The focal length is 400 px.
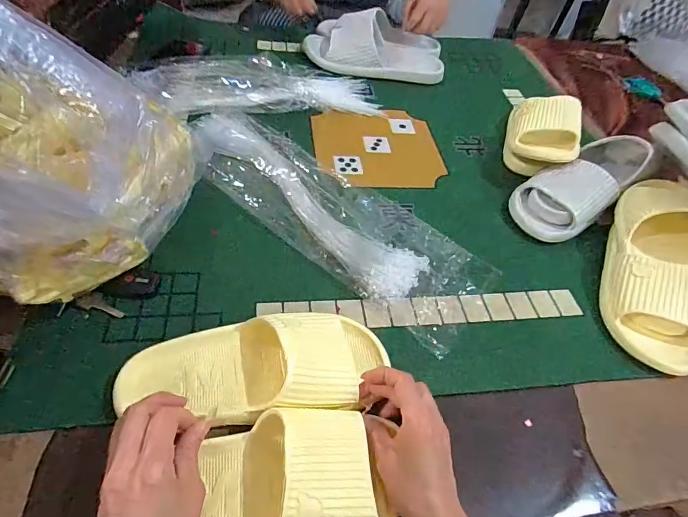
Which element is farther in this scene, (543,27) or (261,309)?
(543,27)

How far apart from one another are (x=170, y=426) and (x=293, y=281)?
0.718ft

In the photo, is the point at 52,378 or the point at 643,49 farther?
the point at 643,49

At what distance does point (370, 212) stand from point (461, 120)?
0.340 meters

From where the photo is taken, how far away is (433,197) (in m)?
0.627

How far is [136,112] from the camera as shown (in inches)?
13.66

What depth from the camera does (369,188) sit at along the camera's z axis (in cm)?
61.1

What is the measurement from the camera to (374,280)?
470 millimetres

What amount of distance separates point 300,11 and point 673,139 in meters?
0.718

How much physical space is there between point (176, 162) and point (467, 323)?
0.369 metres

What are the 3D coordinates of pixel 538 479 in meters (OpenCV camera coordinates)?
(0.184, 0.209, 0.383)

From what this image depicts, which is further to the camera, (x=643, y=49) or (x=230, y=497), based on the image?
(x=643, y=49)

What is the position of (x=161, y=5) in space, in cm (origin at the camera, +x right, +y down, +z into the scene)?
(-37.0, -51.2, 81.9)

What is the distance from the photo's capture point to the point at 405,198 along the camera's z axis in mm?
616

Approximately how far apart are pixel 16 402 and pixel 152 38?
75.3 centimetres

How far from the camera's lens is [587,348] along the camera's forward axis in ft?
1.507

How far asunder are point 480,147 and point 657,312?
380 mm

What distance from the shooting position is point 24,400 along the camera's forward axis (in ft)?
1.192

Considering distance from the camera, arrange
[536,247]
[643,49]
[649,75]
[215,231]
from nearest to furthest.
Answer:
1. [215,231]
2. [536,247]
3. [649,75]
4. [643,49]

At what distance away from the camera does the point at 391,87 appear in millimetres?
816

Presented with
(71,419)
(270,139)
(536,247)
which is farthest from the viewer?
(270,139)

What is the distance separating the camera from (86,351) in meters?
0.399

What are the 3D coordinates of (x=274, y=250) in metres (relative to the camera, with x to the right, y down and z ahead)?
(-0.087, -0.009, 0.502)
